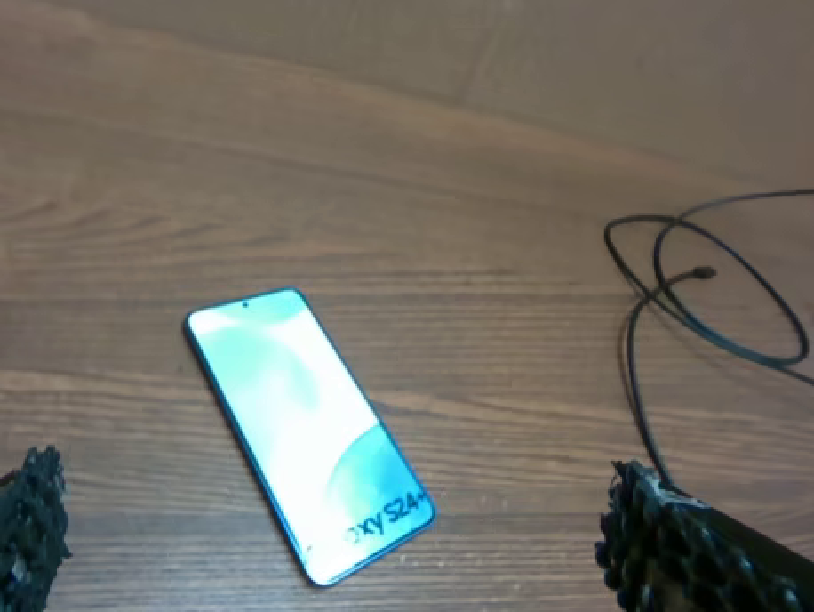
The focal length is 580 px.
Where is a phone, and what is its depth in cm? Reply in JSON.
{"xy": [351, 502], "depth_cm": 27.8}
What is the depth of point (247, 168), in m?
0.436
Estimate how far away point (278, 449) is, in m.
0.285
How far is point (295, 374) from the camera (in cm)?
31.6
